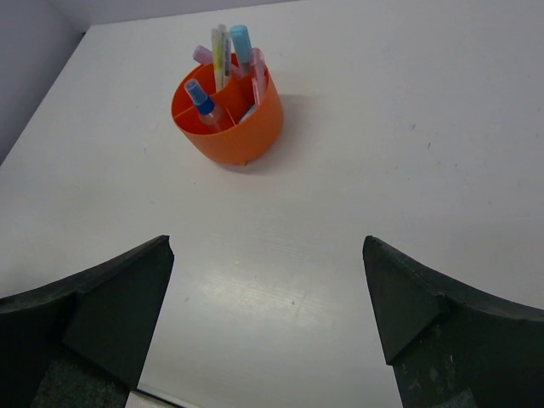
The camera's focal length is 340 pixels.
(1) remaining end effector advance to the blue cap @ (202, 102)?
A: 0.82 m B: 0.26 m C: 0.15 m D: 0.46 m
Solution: B: 0.26 m
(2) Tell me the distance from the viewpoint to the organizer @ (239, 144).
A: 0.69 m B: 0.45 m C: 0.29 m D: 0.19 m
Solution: B: 0.45 m
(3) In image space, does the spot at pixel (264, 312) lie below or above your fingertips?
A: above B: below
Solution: B: below
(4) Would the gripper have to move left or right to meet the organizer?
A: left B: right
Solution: A: left
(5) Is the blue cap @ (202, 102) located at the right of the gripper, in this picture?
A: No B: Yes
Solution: A: No
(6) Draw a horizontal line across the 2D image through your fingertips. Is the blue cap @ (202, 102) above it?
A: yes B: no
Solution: A: yes
